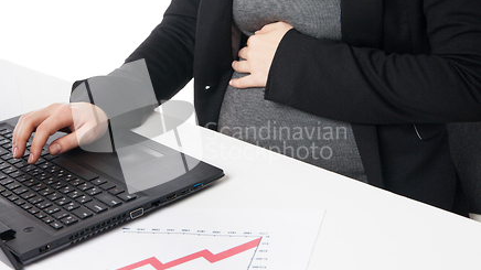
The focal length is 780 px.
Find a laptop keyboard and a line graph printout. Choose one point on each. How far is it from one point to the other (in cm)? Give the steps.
Laptop keyboard: pixel (34, 181), depth ~ 89.1 cm
Line graph printout: pixel (201, 257), depth ~ 77.6 cm
Difference in the image plane ~ 20.3 cm
Depth difference = 89.1 - 77.6 = 11.5 cm
Total distance = sqrt(difference in the image plane**2 + depth difference**2) = sqrt(20.3**2 + 11.5**2) = 23.3 cm
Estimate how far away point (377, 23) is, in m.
1.038
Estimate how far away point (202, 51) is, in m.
1.182
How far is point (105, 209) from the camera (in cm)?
82.7
